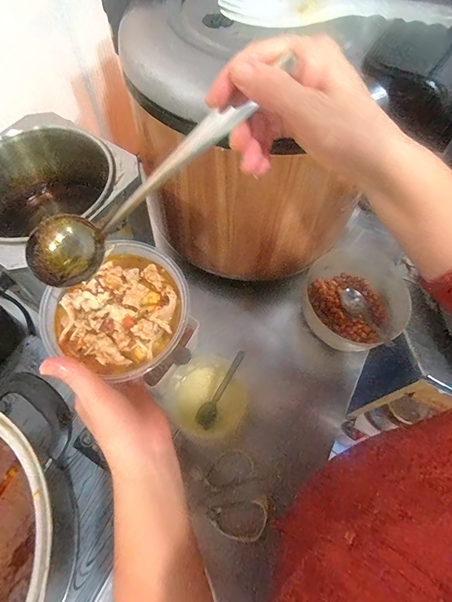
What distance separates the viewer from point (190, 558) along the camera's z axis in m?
0.302

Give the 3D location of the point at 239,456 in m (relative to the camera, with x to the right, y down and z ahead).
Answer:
(0.017, 0.216, 0.530)

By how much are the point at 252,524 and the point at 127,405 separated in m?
0.289

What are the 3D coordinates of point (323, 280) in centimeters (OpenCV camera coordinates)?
(17.0, -3.9, 63.1)

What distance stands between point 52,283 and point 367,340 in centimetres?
47.9

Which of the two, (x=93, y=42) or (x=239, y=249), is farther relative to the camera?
(x=93, y=42)

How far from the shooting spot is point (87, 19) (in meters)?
0.608

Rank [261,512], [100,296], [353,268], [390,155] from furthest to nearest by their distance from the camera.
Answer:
1. [353,268]
2. [261,512]
3. [100,296]
4. [390,155]

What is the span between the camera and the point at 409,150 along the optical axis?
0.247 metres

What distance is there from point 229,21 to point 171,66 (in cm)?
9.5

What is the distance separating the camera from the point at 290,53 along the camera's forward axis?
21.0cm

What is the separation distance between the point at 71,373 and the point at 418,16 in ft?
1.637

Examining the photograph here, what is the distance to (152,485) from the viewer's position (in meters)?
0.298

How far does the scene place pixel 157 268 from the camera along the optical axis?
38.4 cm

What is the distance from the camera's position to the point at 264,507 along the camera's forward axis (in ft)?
1.657

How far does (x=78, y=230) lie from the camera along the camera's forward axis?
1.087 feet

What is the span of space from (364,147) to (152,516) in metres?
0.310

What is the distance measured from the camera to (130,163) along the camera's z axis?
442 mm

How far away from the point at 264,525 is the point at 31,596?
285 mm

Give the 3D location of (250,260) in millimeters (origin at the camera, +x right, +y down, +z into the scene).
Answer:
(37, -65, 551)

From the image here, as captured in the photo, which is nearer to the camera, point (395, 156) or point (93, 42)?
point (395, 156)

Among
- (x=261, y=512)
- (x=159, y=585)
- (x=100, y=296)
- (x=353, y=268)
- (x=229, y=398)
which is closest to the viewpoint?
(x=159, y=585)
